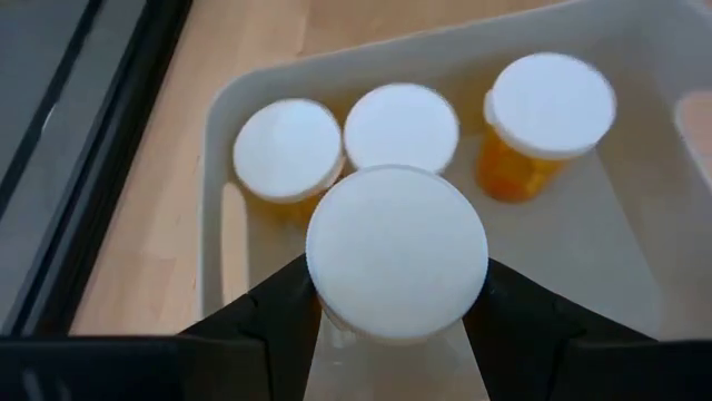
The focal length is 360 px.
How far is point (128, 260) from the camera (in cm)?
20.9
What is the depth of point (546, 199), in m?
0.19
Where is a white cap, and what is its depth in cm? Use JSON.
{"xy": [396, 241], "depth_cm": 8.9}
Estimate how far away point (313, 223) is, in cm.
9.0
